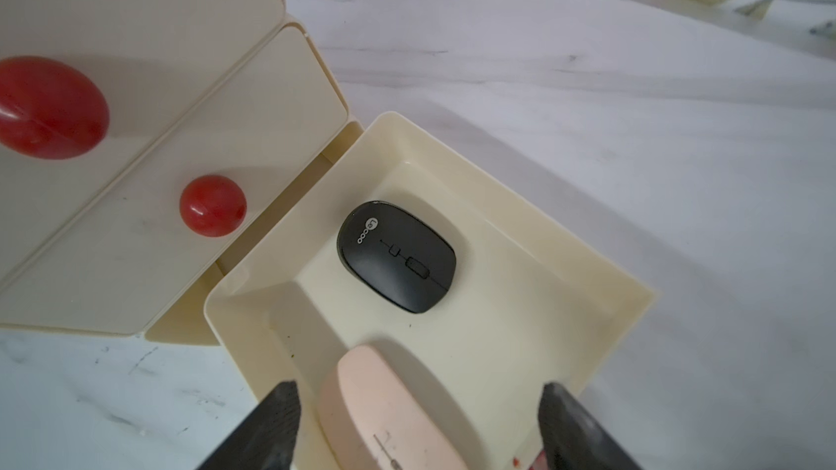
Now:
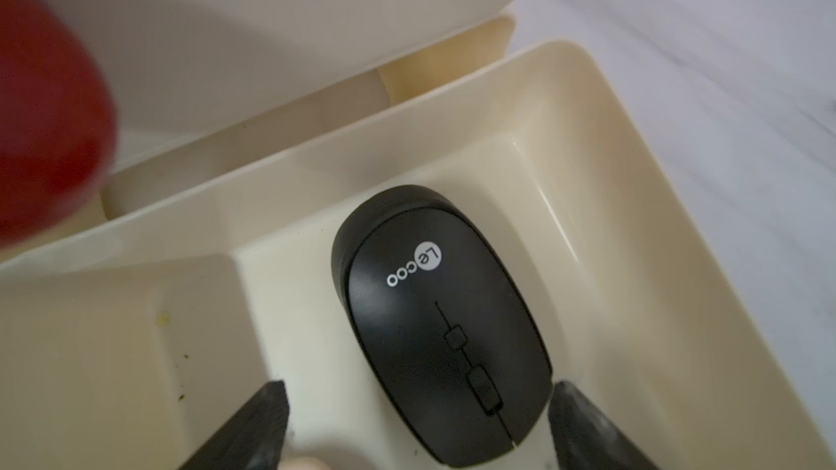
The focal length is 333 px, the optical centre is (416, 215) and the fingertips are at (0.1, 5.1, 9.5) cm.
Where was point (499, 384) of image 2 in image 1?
[424, 262]
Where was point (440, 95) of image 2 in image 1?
[348, 155]
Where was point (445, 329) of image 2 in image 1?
[388, 248]
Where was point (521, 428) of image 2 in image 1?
[446, 281]
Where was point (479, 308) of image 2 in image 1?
[403, 234]
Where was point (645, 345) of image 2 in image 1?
[502, 223]
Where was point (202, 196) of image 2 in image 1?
[272, 236]
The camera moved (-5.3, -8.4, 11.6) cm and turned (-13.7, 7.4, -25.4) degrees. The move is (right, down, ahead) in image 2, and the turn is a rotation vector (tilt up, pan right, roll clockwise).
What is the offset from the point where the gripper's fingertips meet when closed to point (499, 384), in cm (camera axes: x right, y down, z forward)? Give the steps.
Match in image 1: (424, 262)
Lens distortion: small
Corrected for the turn = (424, 262) rotated by (13.7, -7.4, 25.4) degrees = (379, 174)
Disparity in y = 174 - 384 = -210 px
Pixels from centre = 174 - 215 = -41 px
Depth = (focal length * move down - pixels from centre * move ahead) / disparity = (333 * (-8.4) - (-41) * 11.6) / (-210) = (-2797.2 - (-475.6)) / (-210) = -2321.6 / (-210) = 11.1 cm
Right of the camera ~ 2.7 cm
Down from the camera ~ 5.2 cm
From the fingertips = (right, down, depth) - fingertips = (2.7, 5.2, 11.1) - (0.1, 5.1, 9.5) = (2.6, 0.1, 1.6) cm
Would closing now pinch that exact spot? maybe
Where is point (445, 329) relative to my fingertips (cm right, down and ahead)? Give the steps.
Match in image 1: (388, 248)
Lens distortion: small
Corrected for the turn = (388, 248) rotated by (13.7, -7.4, 25.4) degrees = (351, 145)
Disparity in y = 145 - 329 = -184 px
Pixels from centre = 145 - 215 = -70 px
Depth = (focal length * move down - pixels from centre * move ahead) / disparity = (333 * (-8.4) - (-70) * 11.6) / (-184) = (-2797.2 - (-812)) / (-184) = -1985.2 / (-184) = 10.8 cm
Right of the camera ~ 0.9 cm
Down from the camera ~ 3.5 cm
From the fingertips = (right, down, depth) - fingertips = (0.9, 3.5, 10.8) - (0.1, 5.1, 9.5) = (0.8, -1.6, 1.3) cm
Would closing now pinch that exact spot? no
